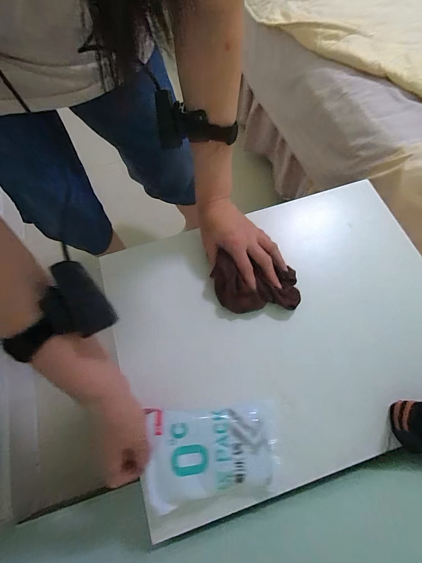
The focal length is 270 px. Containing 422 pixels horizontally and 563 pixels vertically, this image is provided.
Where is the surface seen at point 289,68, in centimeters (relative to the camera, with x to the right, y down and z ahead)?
(21.1, -57.2, 73.3)

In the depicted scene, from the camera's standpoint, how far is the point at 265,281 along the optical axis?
403mm

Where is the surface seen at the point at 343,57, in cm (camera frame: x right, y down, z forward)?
(31.0, -52.3, 63.7)

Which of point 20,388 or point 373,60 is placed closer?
point 373,60

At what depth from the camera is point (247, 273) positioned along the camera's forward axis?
15.54 inches

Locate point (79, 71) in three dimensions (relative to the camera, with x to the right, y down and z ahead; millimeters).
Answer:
(-206, -328, 427)

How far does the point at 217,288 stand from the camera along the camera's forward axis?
0.406 metres

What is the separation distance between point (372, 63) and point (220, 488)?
854 millimetres

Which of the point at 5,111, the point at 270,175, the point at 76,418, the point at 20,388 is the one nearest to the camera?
the point at 5,111

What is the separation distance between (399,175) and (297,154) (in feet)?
1.104

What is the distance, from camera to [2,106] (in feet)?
1.300

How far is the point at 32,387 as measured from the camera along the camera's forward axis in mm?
831

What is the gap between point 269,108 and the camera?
84.2 centimetres

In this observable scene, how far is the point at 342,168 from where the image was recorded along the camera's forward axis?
65.6cm

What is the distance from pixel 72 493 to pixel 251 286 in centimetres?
82.1

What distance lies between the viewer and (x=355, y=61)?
62.4cm

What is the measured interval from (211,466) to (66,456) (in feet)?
2.383

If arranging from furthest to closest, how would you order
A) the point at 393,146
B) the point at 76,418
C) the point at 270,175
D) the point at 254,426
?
1. the point at 270,175
2. the point at 76,418
3. the point at 393,146
4. the point at 254,426

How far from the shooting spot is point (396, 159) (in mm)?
528

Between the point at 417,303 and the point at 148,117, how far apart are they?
55.9 cm

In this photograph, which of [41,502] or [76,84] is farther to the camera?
[41,502]

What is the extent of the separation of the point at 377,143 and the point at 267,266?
40.1 centimetres

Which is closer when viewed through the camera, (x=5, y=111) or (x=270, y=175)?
(x=5, y=111)
